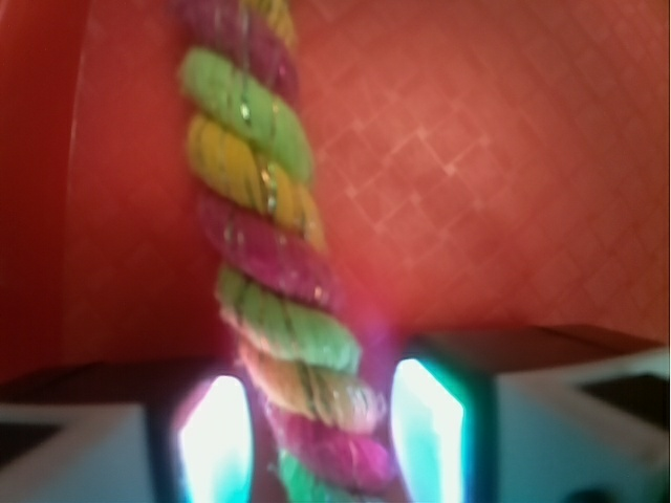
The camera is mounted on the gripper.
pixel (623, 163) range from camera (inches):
2.4
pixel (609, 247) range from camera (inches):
2.5
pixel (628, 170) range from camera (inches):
2.4
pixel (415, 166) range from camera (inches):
2.4
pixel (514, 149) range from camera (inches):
2.4
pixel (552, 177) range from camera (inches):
2.4
